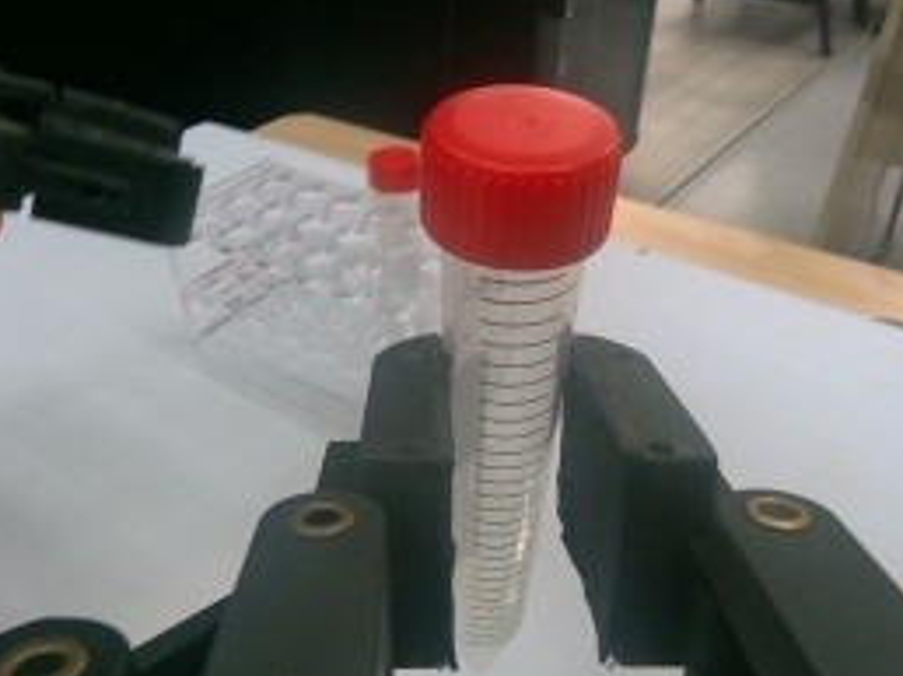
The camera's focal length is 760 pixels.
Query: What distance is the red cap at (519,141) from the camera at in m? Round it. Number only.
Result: 0.07
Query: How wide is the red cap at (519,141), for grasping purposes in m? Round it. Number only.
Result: 0.02
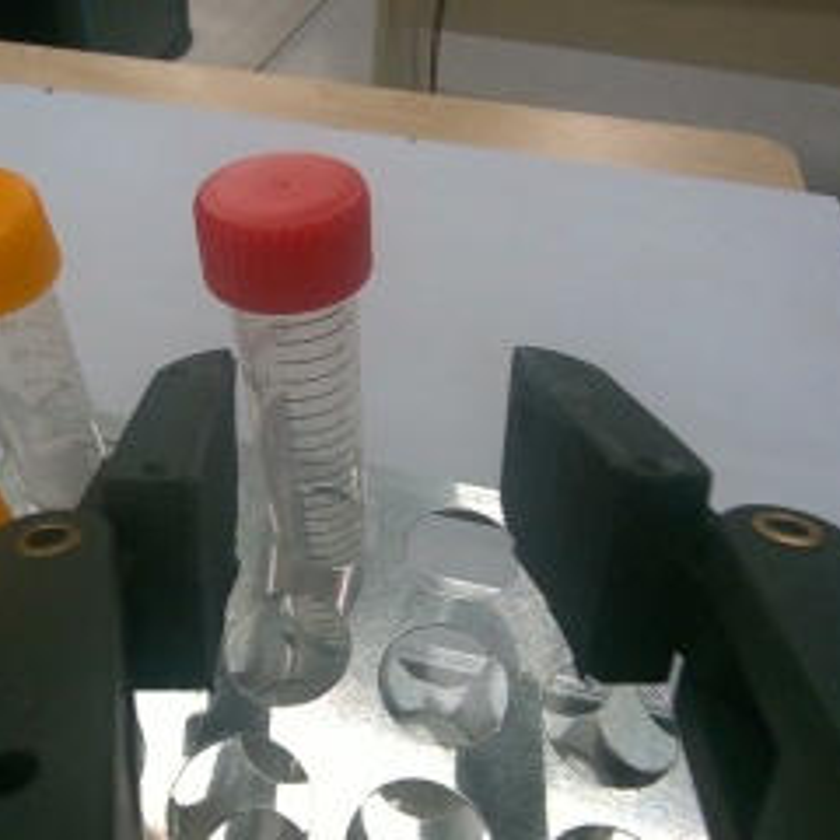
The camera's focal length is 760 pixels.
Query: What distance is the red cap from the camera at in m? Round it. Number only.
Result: 0.09
